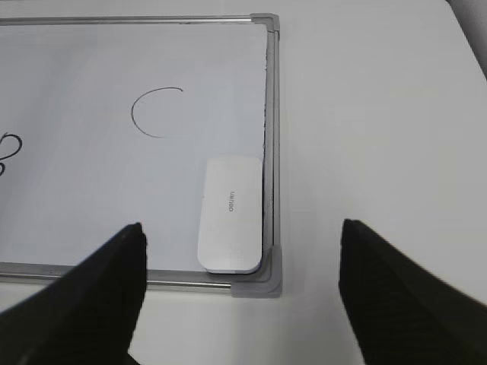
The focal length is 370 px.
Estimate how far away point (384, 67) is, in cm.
53.9
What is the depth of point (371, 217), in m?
0.399
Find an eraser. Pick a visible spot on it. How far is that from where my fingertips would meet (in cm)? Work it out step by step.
Where the fingertips would meet: pixel (241, 246), depth ≈ 12.1 cm
Eraser: pixel (230, 215), depth ≈ 37.4 cm
Ahead = object depth − fingertip depth = 37.4 − 12.1 = 25.3 cm
Right of the fingertips ≈ -1.4 cm
Down from the fingertips ≈ 2.2 cm
Straight-line distance = √(ahead² + right² + down²) = √(25.3² + (-1.4)² + 2.2²) = 25.4 cm
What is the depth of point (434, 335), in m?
0.065
